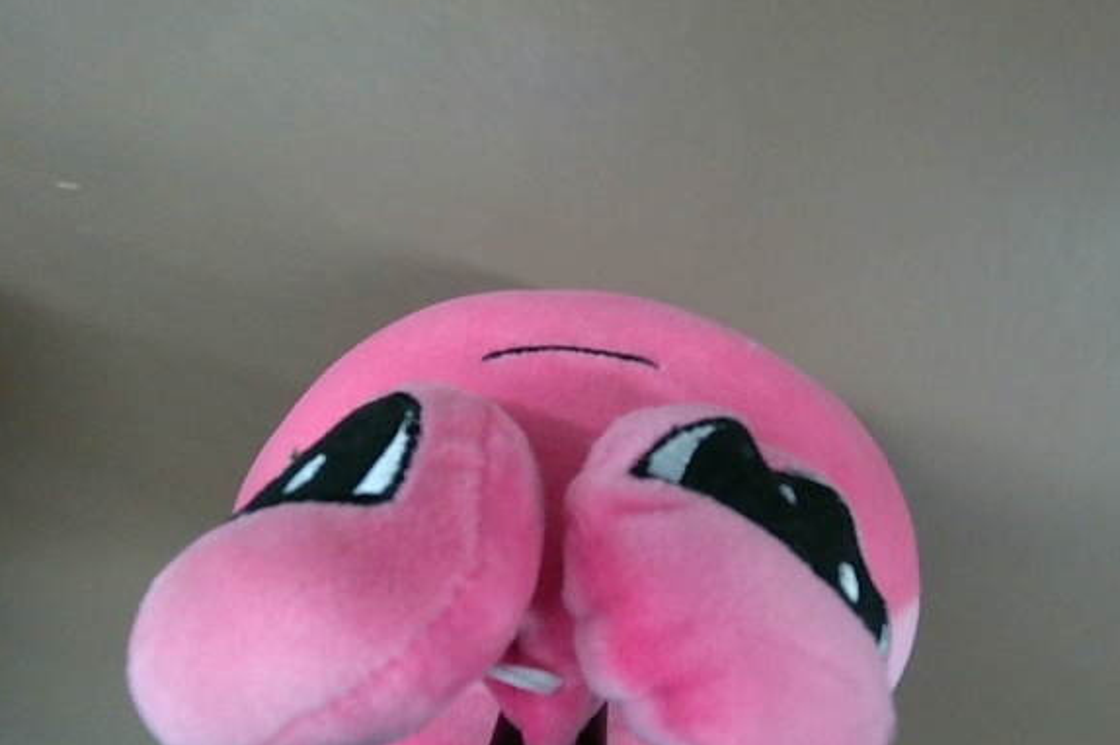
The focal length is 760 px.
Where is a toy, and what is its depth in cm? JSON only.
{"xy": [543, 509], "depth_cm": 12.6}
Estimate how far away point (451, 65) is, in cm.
24.8
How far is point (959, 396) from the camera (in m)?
0.279
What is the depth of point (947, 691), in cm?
31.6
